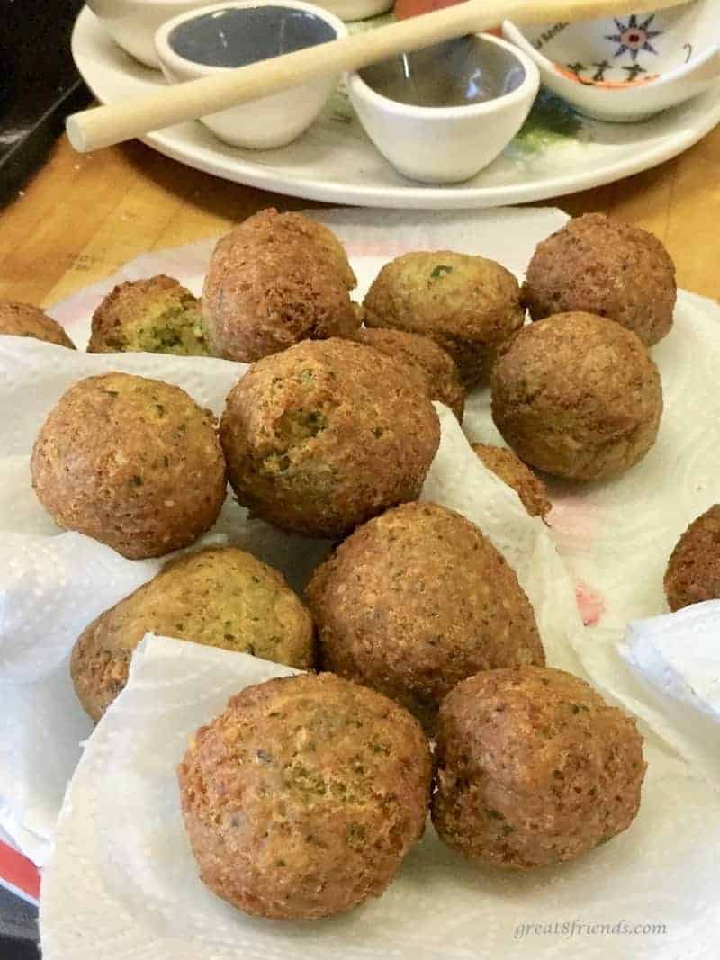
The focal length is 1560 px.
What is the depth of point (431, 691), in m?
0.305
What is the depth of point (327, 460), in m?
0.316
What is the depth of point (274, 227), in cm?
36.3
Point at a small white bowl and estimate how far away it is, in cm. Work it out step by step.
Location: (454, 124)
Opposite edges: (365, 128), (538, 80)
Size in the image = sqrt((538 - 365)**2 + (128 - 80)**2) = 180 px
Physical size ~ 5.5 cm
Depth = focal length * physical size / size in the image = 1560 * 5.5 / 180 = 47.7 cm
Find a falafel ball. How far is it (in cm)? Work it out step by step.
Location: (305, 797)
Opposite edges: (200, 874), (413, 718)
Size in the image = sqrt((413 - 200)**2 + (874 - 718)**2) = 264 px
Physical size ~ 4.7 cm
Depth = focal length * physical size / size in the image = 1560 * 4.7 / 264 = 27.8 cm
